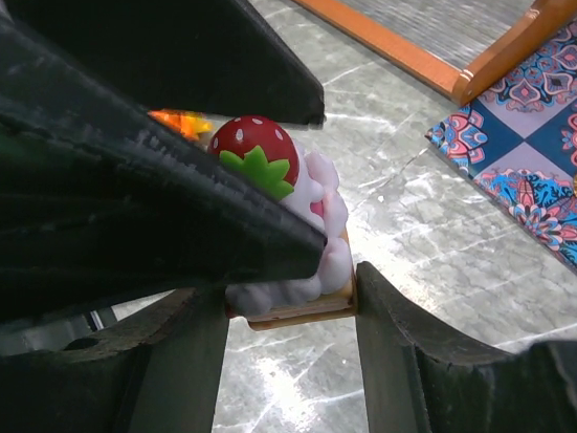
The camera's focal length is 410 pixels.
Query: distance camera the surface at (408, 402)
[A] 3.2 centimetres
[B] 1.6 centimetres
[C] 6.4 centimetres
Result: C
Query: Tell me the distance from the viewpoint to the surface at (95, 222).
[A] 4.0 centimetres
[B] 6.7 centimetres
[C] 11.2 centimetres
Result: B
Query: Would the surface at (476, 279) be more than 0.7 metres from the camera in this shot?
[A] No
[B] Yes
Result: A
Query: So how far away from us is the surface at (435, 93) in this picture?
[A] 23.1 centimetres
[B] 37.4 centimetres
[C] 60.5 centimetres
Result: B
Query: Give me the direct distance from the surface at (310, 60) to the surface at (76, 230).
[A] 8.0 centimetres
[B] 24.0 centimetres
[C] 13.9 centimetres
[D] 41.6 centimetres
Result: D
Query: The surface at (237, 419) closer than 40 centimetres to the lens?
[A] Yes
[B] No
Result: A
